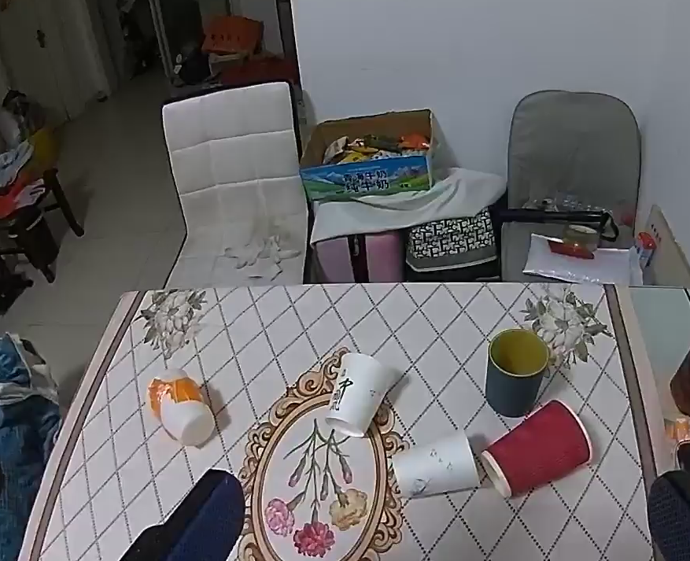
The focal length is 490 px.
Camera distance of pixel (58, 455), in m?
0.631
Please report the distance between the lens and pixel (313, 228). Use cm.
134.9
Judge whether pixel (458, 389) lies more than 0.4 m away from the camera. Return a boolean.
true
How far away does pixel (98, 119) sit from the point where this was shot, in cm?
385.6
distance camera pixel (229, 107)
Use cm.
125.5
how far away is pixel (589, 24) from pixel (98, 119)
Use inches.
162.5
